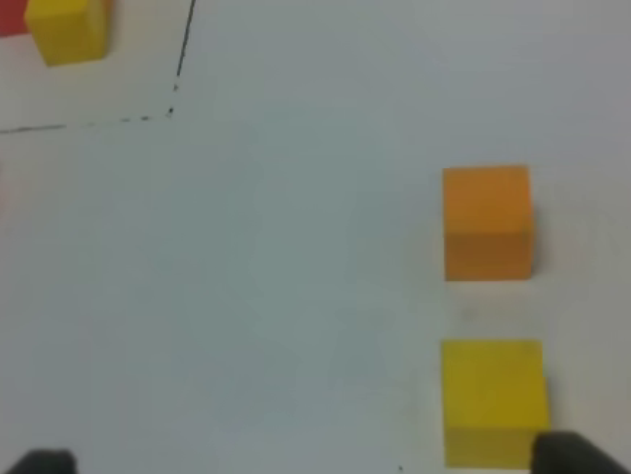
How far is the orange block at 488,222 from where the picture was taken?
41.3 cm
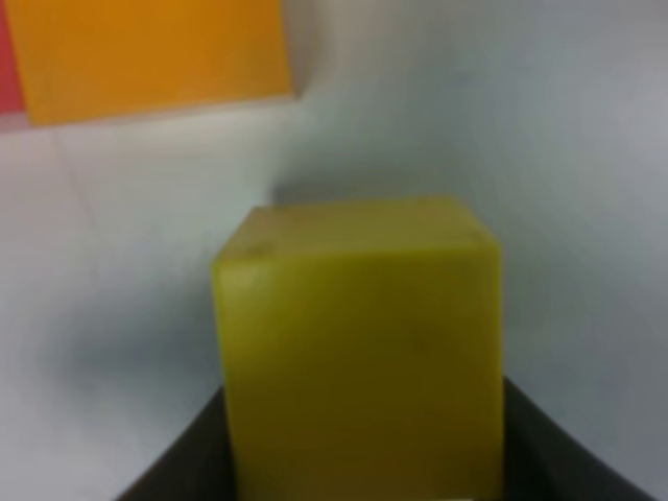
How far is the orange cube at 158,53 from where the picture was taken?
9.9 cm
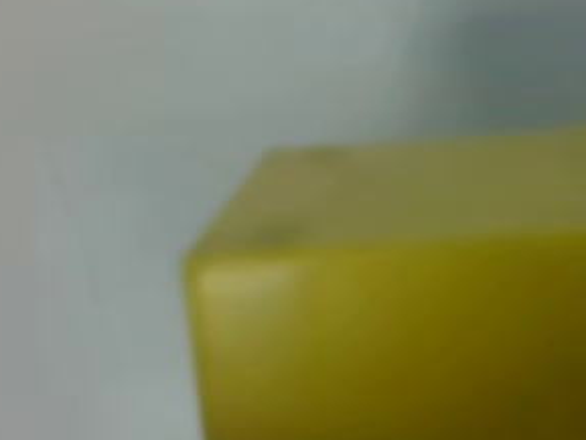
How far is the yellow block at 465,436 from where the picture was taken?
8.6 cm
